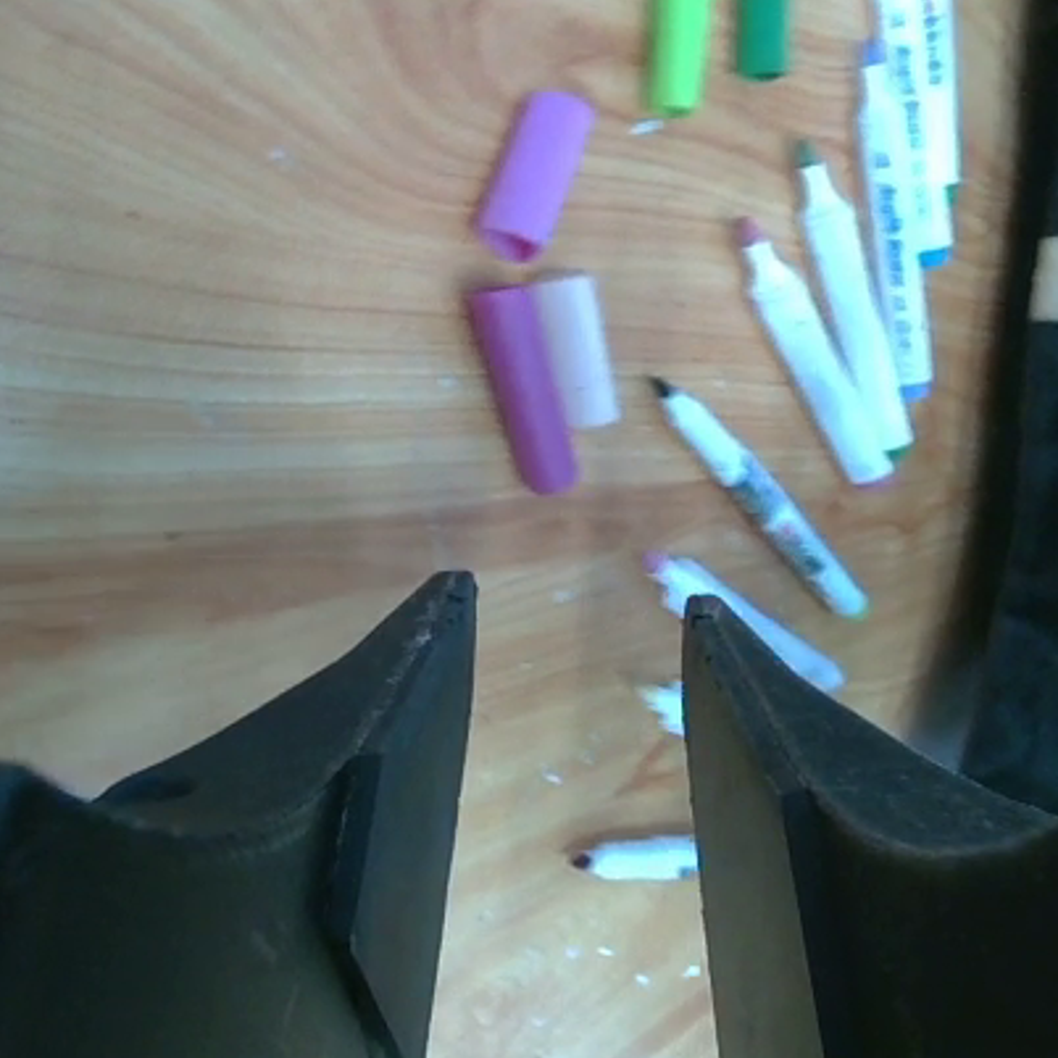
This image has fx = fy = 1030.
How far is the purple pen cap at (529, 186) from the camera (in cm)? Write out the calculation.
True size ≈ 3.2 cm
Edge pixels: (504, 255), (565, 93)
Apparent size = √((565 − 504)² + (255 − 93)²) = 173 px
Depth = focal length × true size ÷ apparent size = 1030 × 3.2 ÷ 173 = 19.1 cm
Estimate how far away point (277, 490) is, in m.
0.16
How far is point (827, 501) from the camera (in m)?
0.31
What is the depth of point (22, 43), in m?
0.12
